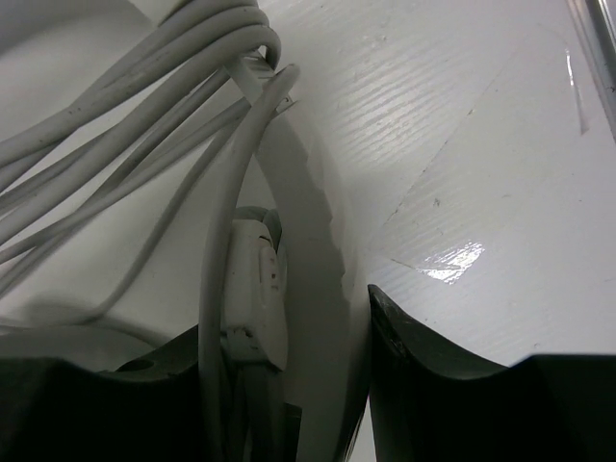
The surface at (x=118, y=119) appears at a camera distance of 5.8 inches.
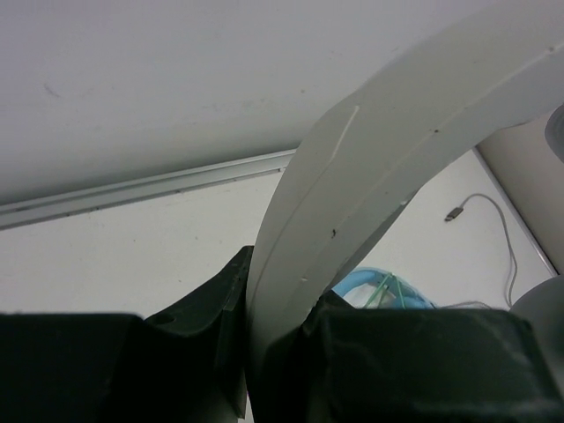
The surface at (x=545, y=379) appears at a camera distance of 1.2 inches.
